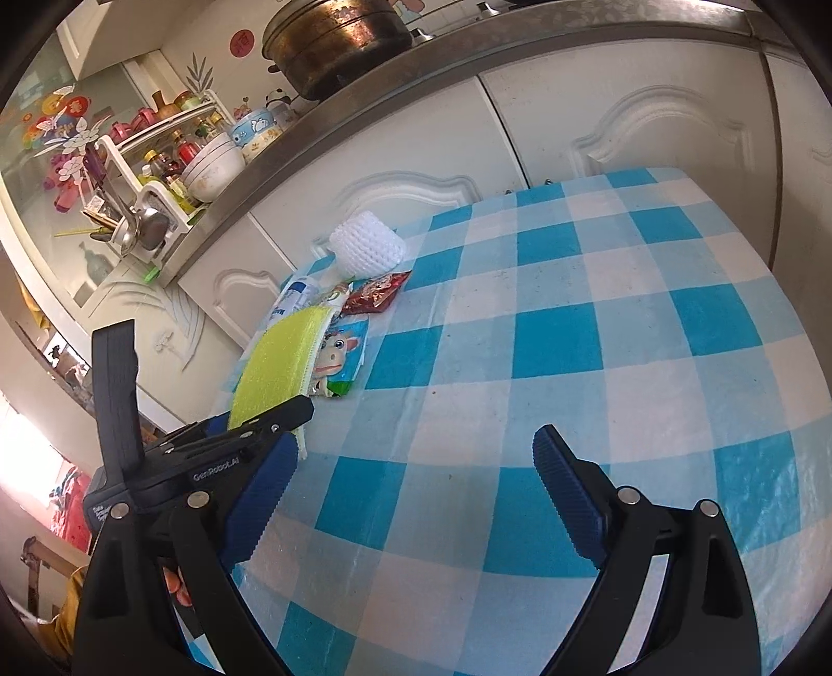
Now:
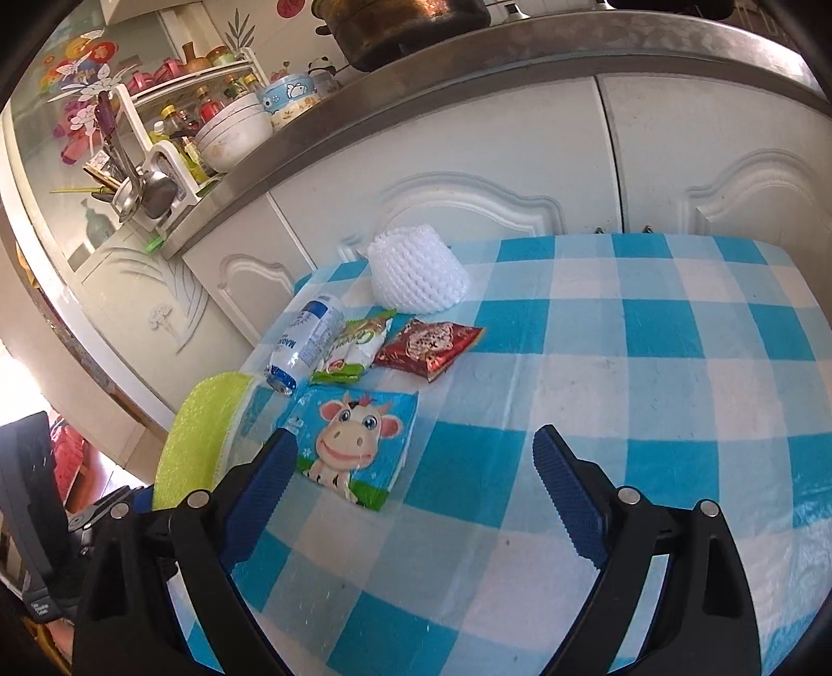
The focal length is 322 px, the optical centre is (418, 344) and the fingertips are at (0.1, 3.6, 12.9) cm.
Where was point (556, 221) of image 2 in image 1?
[472, 192]
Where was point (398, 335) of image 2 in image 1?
[356, 290]
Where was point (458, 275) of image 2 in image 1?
[395, 243]
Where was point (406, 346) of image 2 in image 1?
[361, 293]
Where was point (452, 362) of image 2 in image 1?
[393, 297]
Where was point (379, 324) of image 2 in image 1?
[343, 287]
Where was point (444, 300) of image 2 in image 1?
[388, 262]
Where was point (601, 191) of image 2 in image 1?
[502, 161]
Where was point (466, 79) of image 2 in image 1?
[393, 95]
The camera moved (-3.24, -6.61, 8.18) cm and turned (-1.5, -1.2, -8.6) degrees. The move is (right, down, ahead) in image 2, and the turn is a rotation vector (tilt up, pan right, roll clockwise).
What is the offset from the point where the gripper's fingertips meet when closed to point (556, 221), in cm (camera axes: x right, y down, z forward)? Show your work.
In image 1: (472, 192)
Lens distortion: too large to triangulate
Depth ≈ 28.3 cm
Right of the camera ≈ 13.7 cm
Down from the camera ≈ -12.3 cm
From the fingertips = (right, down, depth) − fingertips = (13.7, -12.3, 28.3) − (0.1, 3.6, 12.9) = (13.6, -15.9, 15.4) cm
If I closed now, would that point be between the fingertips? no
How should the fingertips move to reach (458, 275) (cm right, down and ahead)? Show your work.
In image 1: (395, 243)
Lens distortion: too large to triangulate
Depth ≈ 25.1 cm
Right of the camera = (x − centre x) × depth / focal length = (458 − 418) × 25.1 / 322 = 3.1 cm
Down from the camera = (y − centre y) × depth / focal length = (275 − 344) × 25.1 / 322 = -5.4 cm
From the fingertips = (right, down, depth) − fingertips = (3.1, -5.4, 25.1) − (0.1, 3.6, 12.9) = (3.0, -9.0, 12.2) cm
If I closed now, would that point be between the fingertips? no
